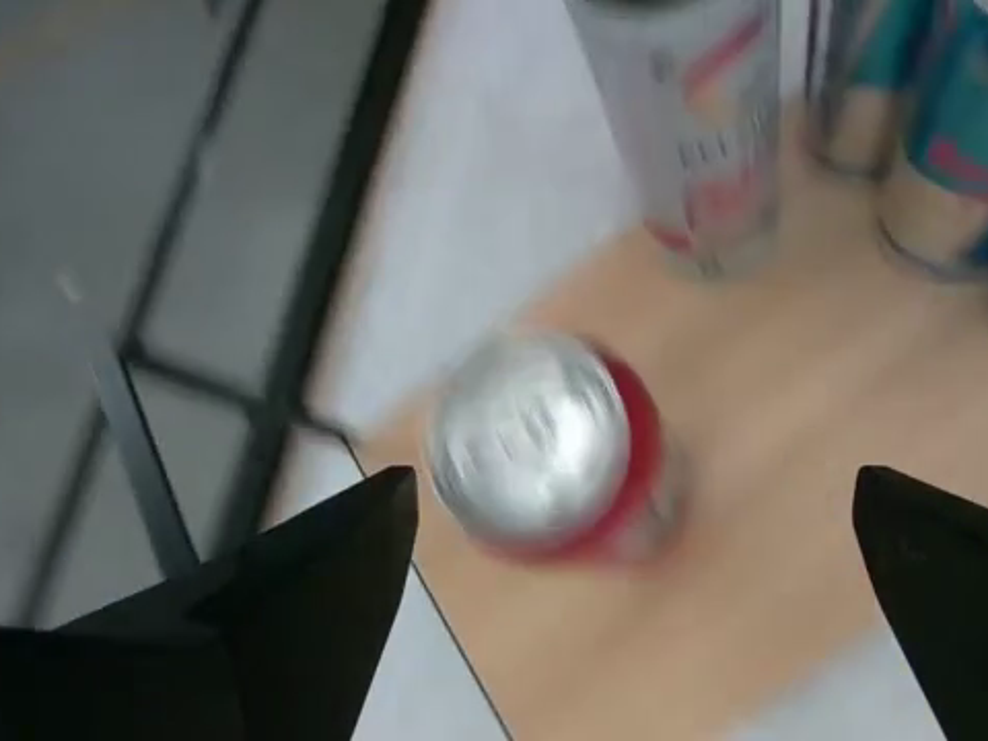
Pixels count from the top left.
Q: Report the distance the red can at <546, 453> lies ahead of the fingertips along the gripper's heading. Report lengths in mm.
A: 49 millimetres
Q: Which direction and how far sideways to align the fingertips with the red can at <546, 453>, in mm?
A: Left: 16 millimetres
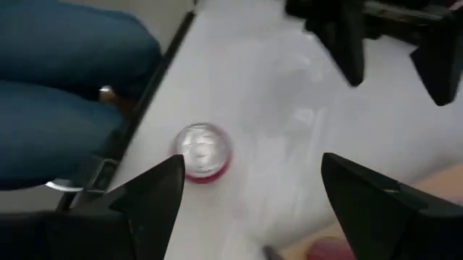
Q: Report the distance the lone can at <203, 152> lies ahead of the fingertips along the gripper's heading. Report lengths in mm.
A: 119 millimetres
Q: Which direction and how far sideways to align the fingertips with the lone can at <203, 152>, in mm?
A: Left: 39 millimetres
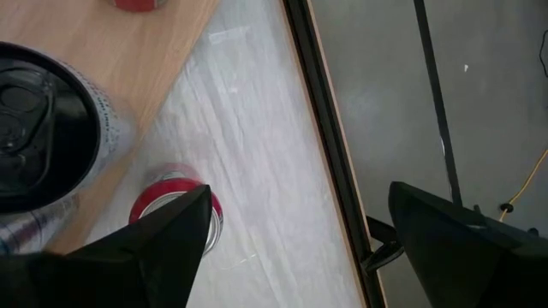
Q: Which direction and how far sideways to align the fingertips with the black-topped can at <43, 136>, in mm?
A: Left: 89 millimetres
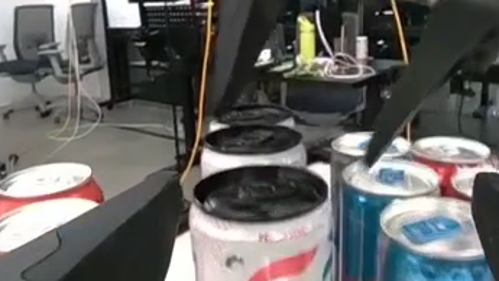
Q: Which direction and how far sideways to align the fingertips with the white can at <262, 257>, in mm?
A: Left: 17 millimetres
